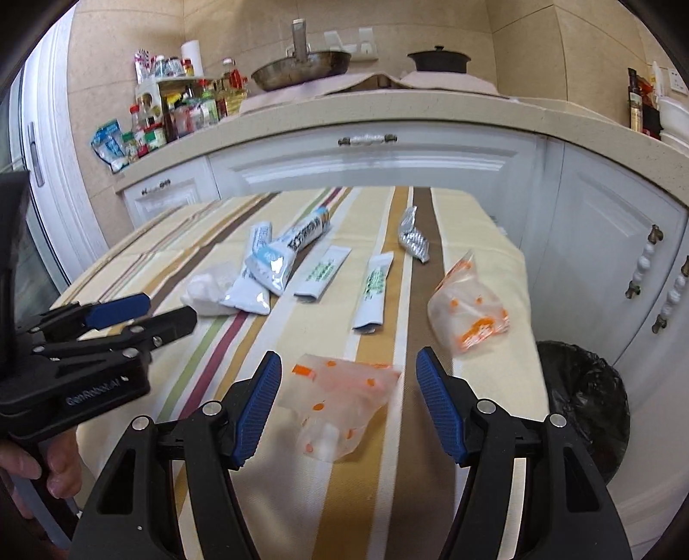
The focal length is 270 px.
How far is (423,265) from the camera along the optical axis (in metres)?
0.238

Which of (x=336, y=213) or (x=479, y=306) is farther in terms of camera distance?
(x=336, y=213)

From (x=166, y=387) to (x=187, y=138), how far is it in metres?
0.604

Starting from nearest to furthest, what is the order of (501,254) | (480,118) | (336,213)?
(501,254), (336,213), (480,118)

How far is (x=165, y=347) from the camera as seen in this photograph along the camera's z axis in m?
0.189

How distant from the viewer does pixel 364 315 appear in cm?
18.0

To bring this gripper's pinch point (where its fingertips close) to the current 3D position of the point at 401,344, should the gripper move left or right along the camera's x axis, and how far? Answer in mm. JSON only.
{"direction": "right", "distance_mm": 34}

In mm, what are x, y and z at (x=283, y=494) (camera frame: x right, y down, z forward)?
(-32, 102, 99)

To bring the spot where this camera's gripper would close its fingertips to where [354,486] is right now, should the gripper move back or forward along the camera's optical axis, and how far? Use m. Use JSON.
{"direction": "back", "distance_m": 0.027}

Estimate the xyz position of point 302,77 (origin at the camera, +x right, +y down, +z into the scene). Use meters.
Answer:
(-0.127, -0.586, 0.550)

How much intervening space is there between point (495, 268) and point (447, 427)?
0.629ft

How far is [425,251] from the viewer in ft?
0.799

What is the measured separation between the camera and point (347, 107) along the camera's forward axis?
16.90 inches

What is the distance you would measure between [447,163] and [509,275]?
0.386 metres

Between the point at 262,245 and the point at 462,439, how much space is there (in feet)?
0.789

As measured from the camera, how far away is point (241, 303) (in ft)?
0.672

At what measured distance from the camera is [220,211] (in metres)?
0.466

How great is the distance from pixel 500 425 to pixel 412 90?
1.781ft

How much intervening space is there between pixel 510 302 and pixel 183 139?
722mm

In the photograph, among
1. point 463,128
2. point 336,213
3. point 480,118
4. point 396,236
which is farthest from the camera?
point 463,128

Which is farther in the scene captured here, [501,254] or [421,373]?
[501,254]

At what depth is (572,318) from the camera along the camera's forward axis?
400 millimetres

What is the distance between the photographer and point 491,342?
0.519 feet

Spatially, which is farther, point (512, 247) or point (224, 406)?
point (512, 247)

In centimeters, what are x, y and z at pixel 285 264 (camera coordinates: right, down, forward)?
(-5.7, -2.3, 23.6)

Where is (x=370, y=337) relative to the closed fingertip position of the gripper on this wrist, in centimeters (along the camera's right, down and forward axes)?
(1.5, -0.4, 4.8)

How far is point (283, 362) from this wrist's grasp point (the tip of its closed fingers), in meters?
0.060
